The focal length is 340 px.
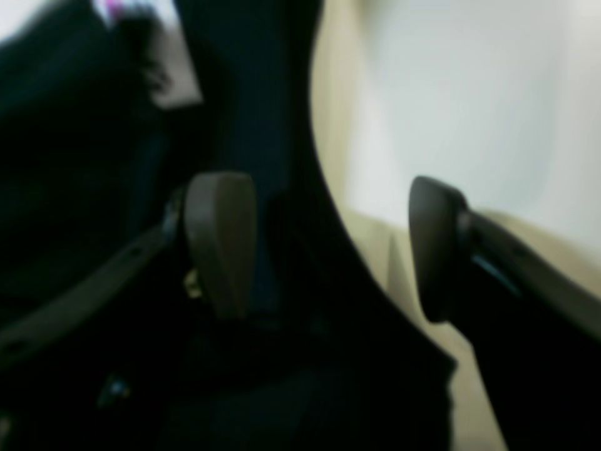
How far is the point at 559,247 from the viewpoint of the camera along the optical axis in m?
0.131

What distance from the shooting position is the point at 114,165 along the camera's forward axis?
13.7 centimetres

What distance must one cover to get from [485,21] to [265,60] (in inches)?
3.69

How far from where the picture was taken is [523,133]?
0.439 ft

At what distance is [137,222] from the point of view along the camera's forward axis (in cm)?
13.4

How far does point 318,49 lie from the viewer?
14.2cm

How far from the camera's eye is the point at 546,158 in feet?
0.435

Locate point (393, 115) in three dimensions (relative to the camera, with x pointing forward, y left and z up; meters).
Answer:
(0.140, -0.039, 0.046)

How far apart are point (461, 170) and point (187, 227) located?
0.358 feet

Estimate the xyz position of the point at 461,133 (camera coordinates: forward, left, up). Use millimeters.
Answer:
(137, -67, 38)

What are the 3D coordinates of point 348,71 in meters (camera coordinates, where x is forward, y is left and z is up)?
(0.143, -0.020, 0.065)

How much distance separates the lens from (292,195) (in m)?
0.126

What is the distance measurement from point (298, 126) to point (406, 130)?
46 mm

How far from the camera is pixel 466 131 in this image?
137 mm

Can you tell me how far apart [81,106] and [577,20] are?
7.97 inches

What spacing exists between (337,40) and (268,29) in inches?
1.24

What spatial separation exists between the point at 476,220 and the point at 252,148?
0.082 meters

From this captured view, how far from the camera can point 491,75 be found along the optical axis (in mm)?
136
